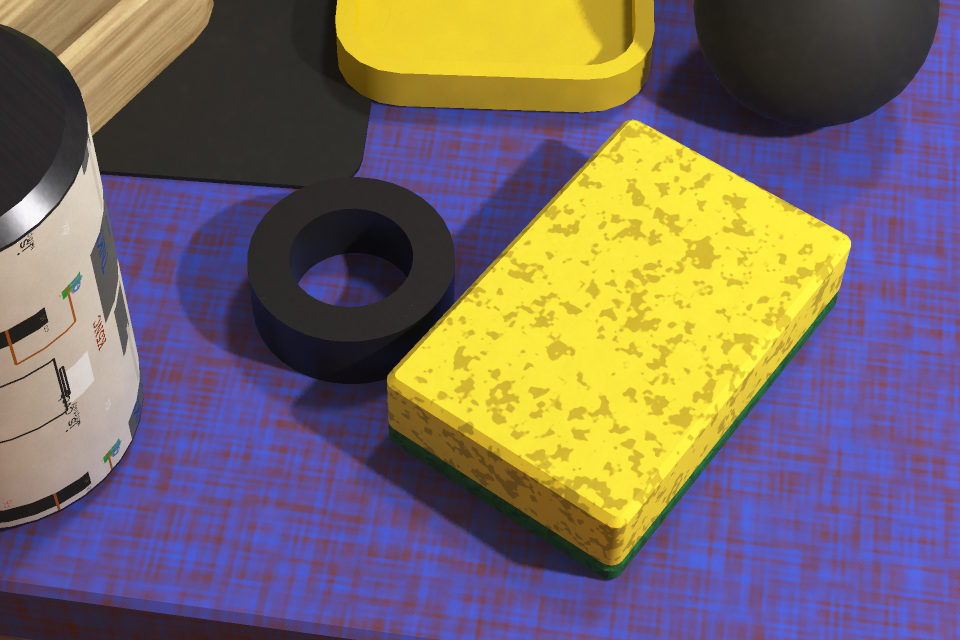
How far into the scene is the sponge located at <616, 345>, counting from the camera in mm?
Around 504 mm
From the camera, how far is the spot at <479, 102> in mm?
Around 581 mm
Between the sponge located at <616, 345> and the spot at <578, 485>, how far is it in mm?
Around 41 mm
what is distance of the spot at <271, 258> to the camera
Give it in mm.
Around 529 mm
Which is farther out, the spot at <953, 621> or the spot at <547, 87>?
The spot at <547, 87>
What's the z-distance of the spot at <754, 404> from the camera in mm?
Around 525 mm
